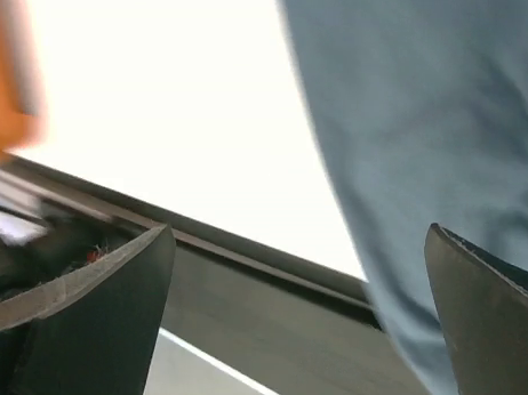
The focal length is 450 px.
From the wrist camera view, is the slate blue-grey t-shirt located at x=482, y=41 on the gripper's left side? No
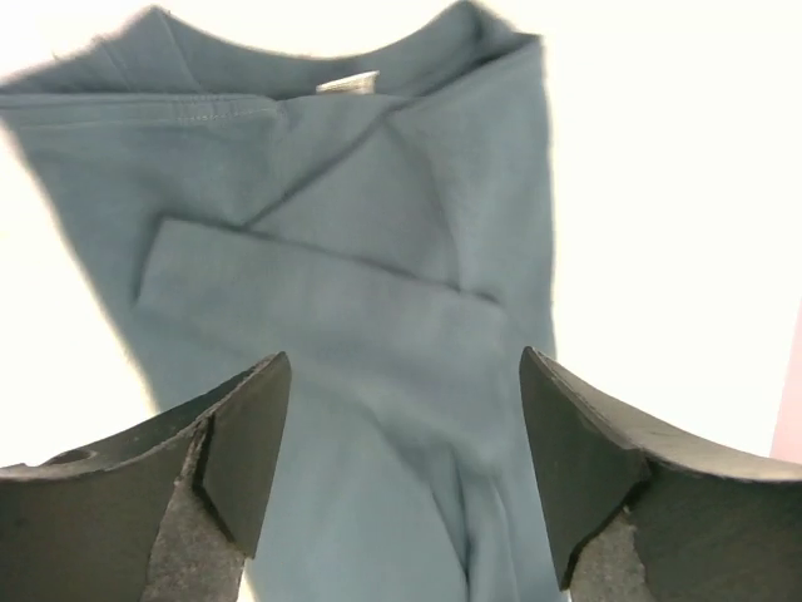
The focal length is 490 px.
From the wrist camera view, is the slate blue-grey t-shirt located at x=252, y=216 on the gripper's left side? Yes
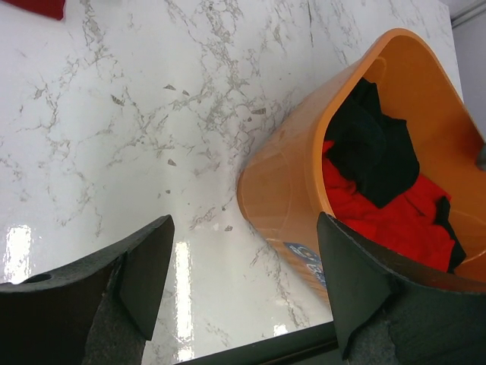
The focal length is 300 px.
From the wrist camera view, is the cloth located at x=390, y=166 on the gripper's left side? No
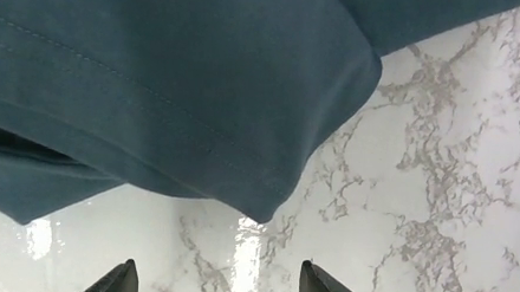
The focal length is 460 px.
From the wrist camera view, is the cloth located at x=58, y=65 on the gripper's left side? Yes
